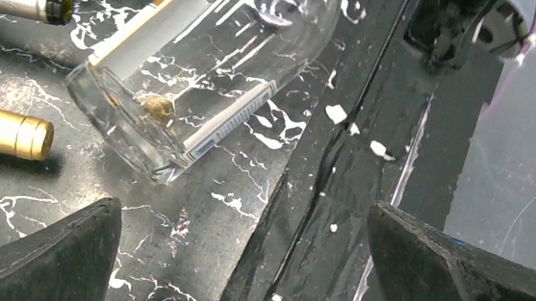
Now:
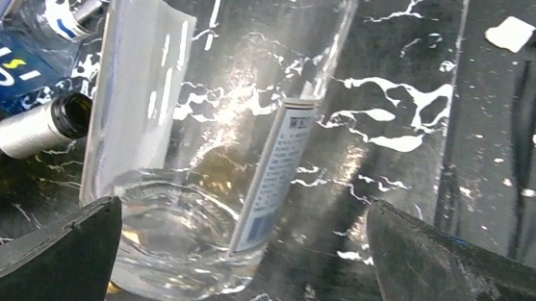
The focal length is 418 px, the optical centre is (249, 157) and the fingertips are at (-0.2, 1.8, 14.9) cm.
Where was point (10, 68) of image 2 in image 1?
out of view
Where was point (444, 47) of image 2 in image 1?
[308, 102]
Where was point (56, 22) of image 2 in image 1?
out of view
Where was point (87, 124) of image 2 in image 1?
[67, 19]
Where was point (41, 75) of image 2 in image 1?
out of view
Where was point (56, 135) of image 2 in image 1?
[38, 11]
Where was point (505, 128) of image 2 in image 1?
[319, 160]
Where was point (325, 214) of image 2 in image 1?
[211, 167]
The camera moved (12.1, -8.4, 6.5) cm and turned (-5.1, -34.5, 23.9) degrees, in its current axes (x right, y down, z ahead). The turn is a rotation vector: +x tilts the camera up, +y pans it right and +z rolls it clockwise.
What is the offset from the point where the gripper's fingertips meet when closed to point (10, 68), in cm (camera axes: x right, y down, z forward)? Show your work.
Same point in image 1: out of view, so can't triangulate
Depth ~ 29.7 cm
Right of the camera ~ -17.2 cm
Down from the camera ~ -6.4 cm
Offset = (right, down, depth) - fingertips = (-17.2, -6.4, 29.7) - (-0.2, 1.8, 14.9) = (-17.0, -8.2, 14.8) cm
Between the fingers? no
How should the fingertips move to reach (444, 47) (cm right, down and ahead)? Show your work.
Same point in image 1: (308, 102)
Lens distortion: small
With the camera's turn undone = (308, 102) rotated by (5.1, 34.5, -23.9) degrees = (575, -50)
Shift in x = 575 - 444 = 131 px
Pixels from centre = 575 - 249 = 326 px
Depth = (focal length * move right - pixels from centre * move ahead) / shift = (418 * 12.1 - 326 * 6.5) / 131 = (5057.8 - 2119) / 131 = 2938.8 / 131 = 22.4 cm
Right of the camera = (x - centre x) * depth / focal length = (444 - 249) * 22.4 / 418 = 10.4 cm
Down from the camera = (y - centre y) * depth / focal length = (47 - 157) * 22.4 / 418 = -5.9 cm
Offset = (right, down, depth) - fingertips = (10.4, -5.9, 22.4) - (-0.2, 1.8, 14.9) = (10.6, -7.7, 7.5) cm
Between the fingers? no
